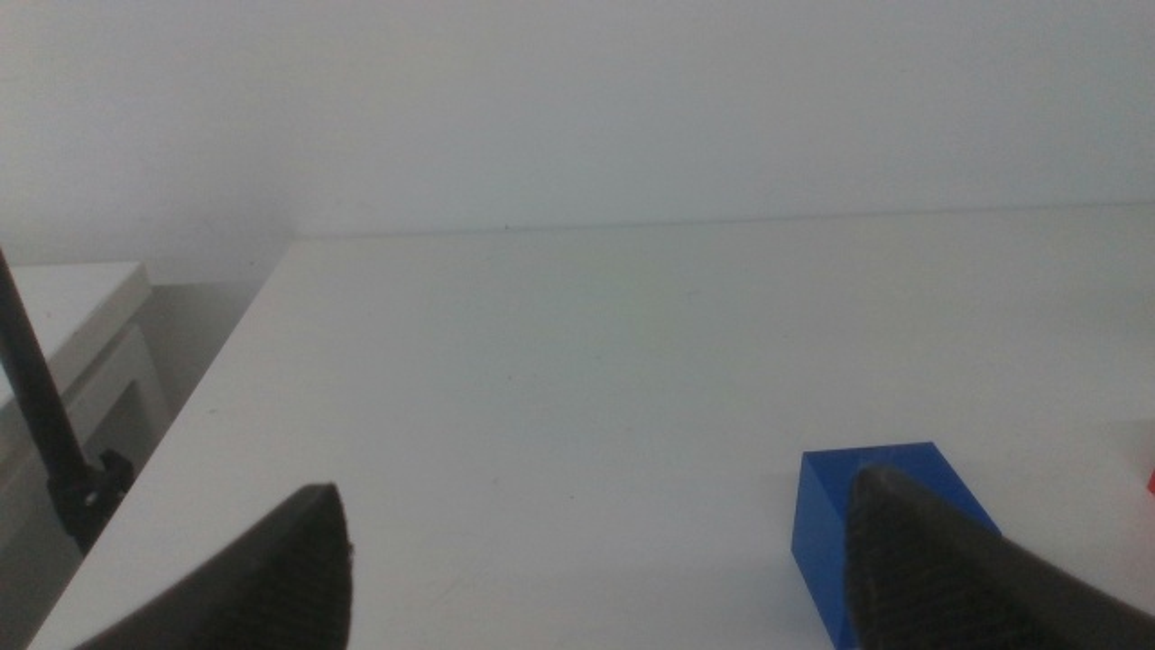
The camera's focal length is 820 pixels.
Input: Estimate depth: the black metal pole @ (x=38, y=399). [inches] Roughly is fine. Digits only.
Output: 16
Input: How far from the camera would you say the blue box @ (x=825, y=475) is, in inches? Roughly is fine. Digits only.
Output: 12
